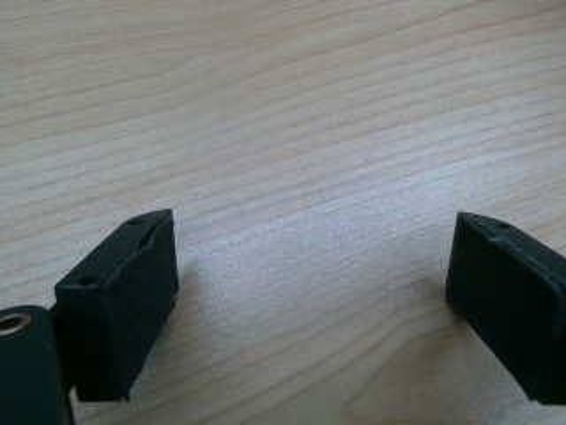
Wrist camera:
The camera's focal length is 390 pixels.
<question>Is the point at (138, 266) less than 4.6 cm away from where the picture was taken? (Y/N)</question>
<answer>N</answer>
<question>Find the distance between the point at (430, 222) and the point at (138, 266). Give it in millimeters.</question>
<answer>85 mm</answer>
